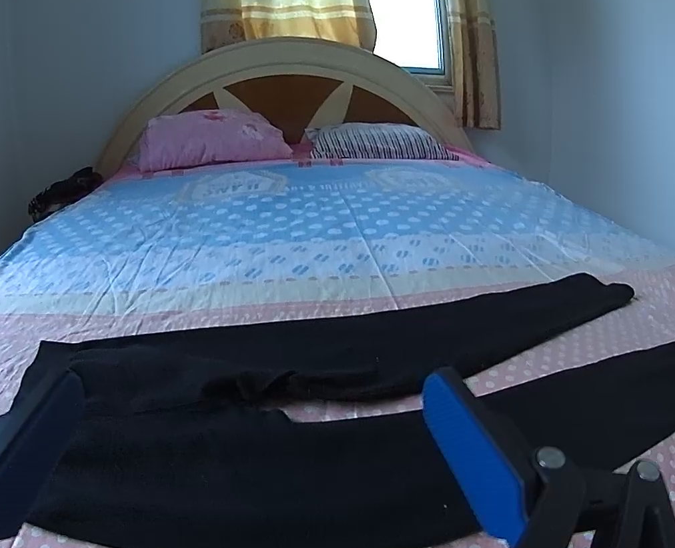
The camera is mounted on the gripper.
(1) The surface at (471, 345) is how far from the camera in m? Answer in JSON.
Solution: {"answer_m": 0.45}
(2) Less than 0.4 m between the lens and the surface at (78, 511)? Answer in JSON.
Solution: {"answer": true}
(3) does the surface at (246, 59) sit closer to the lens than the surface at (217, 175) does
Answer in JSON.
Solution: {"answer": false}
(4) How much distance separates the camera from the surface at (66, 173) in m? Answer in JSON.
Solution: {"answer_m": 1.75}
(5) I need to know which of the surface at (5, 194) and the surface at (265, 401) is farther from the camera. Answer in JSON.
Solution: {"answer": "surface at (5, 194)"}
